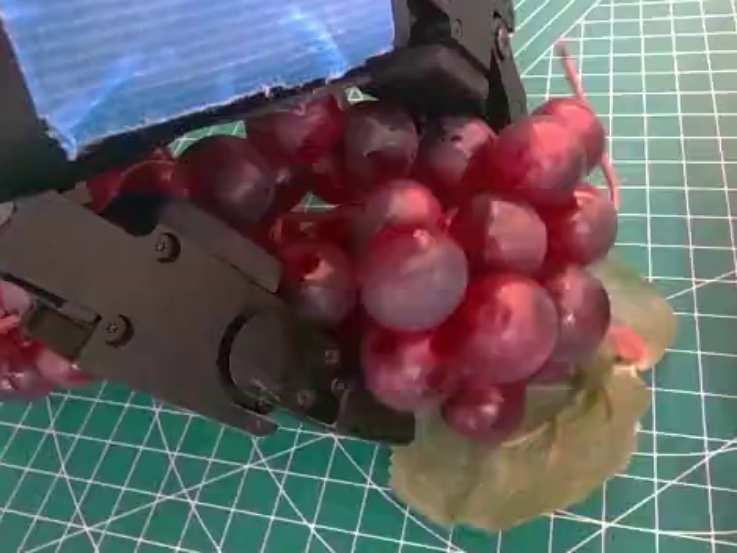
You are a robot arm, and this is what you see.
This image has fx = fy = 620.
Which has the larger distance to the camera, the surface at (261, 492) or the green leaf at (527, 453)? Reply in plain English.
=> Of the pair the surface at (261, 492) and the green leaf at (527, 453), the one farther out is the surface at (261, 492).
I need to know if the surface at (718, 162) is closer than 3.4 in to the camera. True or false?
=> false
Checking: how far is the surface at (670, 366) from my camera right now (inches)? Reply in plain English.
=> The range from the camera to the surface at (670, 366) is 4.9 in.
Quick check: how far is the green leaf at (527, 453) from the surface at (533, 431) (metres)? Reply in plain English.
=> The green leaf at (527, 453) and the surface at (533, 431) are 0.004 m apart.
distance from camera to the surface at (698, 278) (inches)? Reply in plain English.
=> In camera coordinates, the surface at (698, 278) has a depth of 5.2 in.
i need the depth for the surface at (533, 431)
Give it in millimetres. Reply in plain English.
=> The surface at (533, 431) has a depth from the camera of 108 mm.
